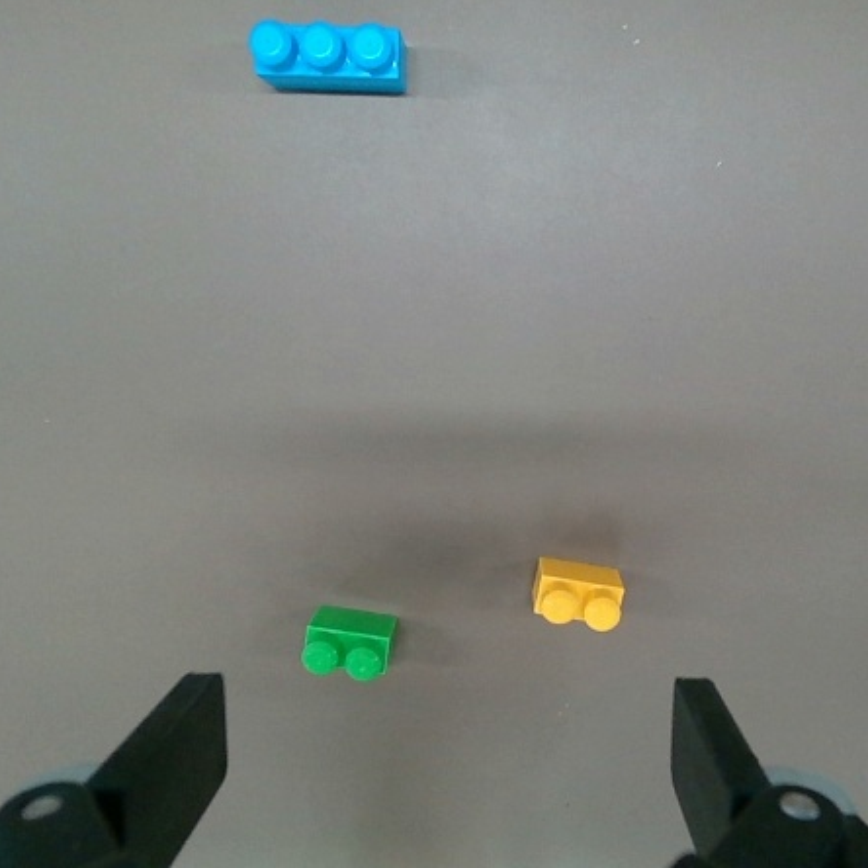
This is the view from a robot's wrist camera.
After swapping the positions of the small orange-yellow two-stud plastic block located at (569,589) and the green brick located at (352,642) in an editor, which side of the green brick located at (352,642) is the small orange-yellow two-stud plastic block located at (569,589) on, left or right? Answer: left
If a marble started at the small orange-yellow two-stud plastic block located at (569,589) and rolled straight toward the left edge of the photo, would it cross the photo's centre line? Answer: yes
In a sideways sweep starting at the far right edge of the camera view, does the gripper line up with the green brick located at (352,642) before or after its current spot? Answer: after
